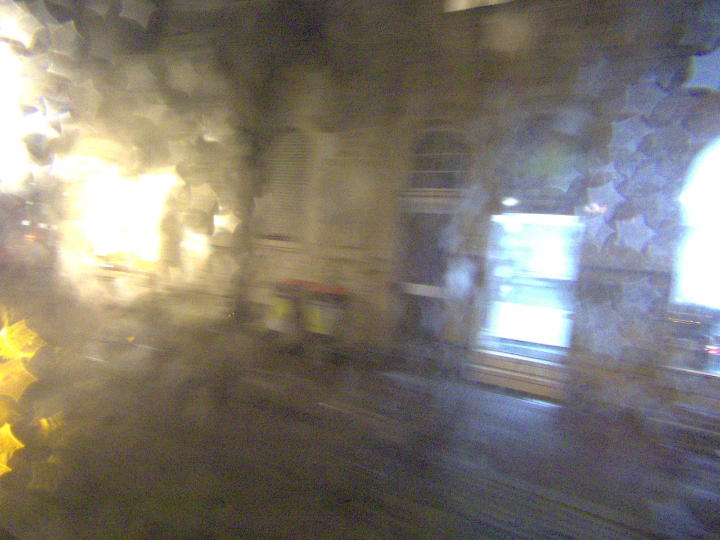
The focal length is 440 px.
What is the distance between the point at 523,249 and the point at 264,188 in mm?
3981

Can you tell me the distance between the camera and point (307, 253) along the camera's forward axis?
777 centimetres

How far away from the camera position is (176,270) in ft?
28.8

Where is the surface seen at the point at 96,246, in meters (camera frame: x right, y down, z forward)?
(-5.79, -0.50, 9.63)

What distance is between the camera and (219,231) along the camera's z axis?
8.50 meters

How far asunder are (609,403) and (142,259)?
8.74m

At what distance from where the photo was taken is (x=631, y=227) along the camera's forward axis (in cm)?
574

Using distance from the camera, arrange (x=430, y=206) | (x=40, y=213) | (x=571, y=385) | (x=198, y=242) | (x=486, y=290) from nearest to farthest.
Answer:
(x=571, y=385)
(x=486, y=290)
(x=430, y=206)
(x=198, y=242)
(x=40, y=213)

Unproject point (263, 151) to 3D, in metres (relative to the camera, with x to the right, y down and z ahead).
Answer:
(-0.95, -1.11, 4.34)

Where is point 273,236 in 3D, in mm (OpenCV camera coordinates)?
(-1615, -609, 8270)

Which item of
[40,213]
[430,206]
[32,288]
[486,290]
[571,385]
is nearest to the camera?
[571,385]

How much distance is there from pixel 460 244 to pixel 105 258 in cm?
758

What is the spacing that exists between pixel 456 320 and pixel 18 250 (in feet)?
57.4

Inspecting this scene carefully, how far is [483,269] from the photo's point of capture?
6467 mm

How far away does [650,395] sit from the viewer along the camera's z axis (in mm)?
5491

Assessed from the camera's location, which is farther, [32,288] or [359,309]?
[32,288]

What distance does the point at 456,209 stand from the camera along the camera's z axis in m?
6.96

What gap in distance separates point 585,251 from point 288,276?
4667 mm

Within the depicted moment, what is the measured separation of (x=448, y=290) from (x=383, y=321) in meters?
1.17

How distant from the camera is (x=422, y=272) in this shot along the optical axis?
719cm

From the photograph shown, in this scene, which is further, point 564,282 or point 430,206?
point 430,206

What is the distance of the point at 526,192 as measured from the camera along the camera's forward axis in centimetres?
652

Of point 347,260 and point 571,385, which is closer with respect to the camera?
point 571,385
